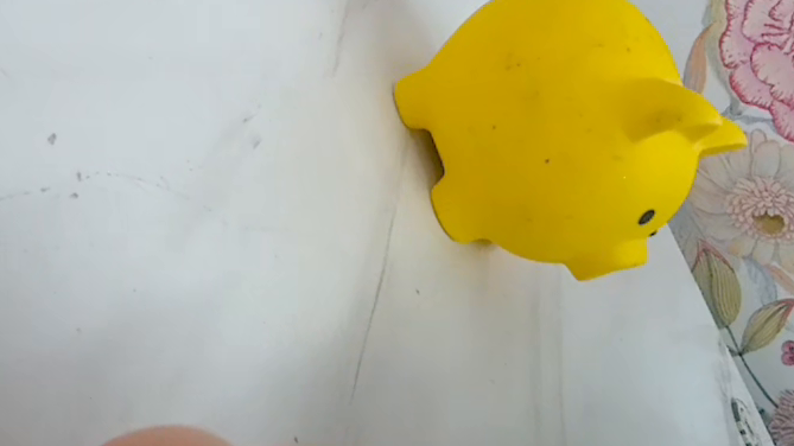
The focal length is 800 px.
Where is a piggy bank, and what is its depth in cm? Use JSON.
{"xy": [571, 129], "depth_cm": 29.5}
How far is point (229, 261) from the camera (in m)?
0.222
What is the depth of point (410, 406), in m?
0.261
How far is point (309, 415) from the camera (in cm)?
22.2
